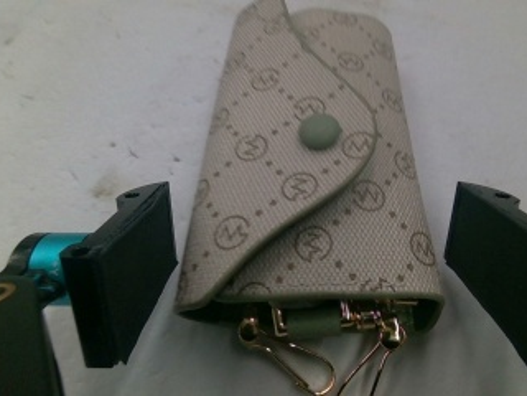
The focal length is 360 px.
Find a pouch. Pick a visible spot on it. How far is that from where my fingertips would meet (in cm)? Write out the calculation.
Where the fingertips would meet: pixel (308, 221), depth: about 11.4 cm
Pouch: pixel (312, 174), depth: about 8.5 cm
Forward = object depth - fingertip depth = 8.5 - 11.4 = -2.9 cm
Right of the fingertips: about -0.2 cm
Down from the fingertips: about -1.3 cm
Straight-line distance = sqrt(forward^2 + right^2 + down^2) = sqrt((-2.9)^2 + (-0.2)^2 + (-1.3)^2) = 3.2 cm
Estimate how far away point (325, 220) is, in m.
0.084
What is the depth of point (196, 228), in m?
0.085
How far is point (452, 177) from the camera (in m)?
0.121
